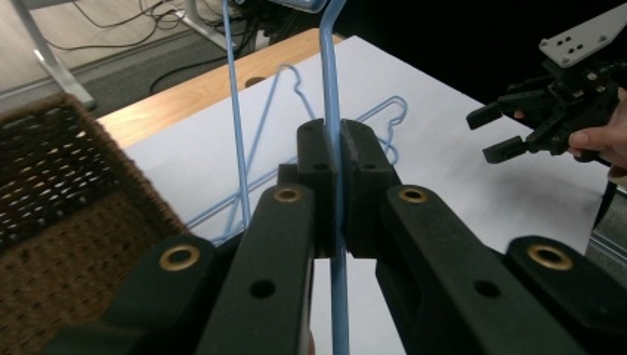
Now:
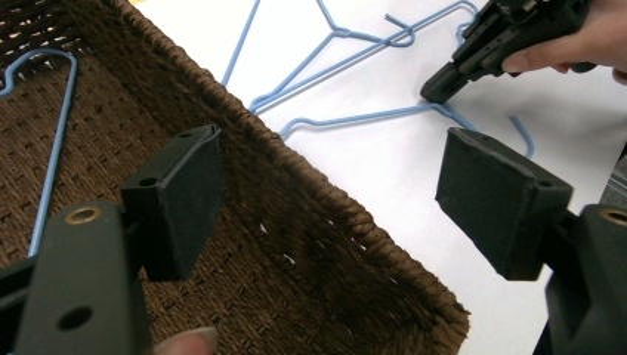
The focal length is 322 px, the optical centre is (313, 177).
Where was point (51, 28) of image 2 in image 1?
[88, 173]
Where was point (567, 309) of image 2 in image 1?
on the gripper
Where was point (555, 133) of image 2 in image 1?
hidden
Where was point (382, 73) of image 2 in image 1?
hidden
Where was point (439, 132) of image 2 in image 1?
hidden
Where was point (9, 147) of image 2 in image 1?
[49, 289]
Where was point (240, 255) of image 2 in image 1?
out of view
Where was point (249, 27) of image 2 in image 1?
[254, 151]
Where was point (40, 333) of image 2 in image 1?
on the gripper
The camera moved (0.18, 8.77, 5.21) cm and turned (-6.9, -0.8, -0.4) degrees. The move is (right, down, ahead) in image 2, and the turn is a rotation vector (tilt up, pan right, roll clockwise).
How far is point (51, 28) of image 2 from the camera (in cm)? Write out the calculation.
Same point in image 1: (88, 173)
Lens distortion: small
Without the rotation = (88, 173) rotated by (6.9, 0.8, 0.4) degrees = (93, 133)
Parallax in y = 133 - 28 = 105 px
Pixels from centre = 133 - 177 = -44 px
Depth = (focal length * move down - pixels from centre * move ahead) / parallax = (322 * 8.77 - (-44) * 5.21) / 105 = (2823.94 - (-229.24)) / 105 = 3053.18 / 105 = 29.1 cm
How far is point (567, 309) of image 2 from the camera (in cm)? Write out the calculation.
Same point in image 1: it moves with the camera, so can't triangulate
Depth by eye ≈ 6.7 cm
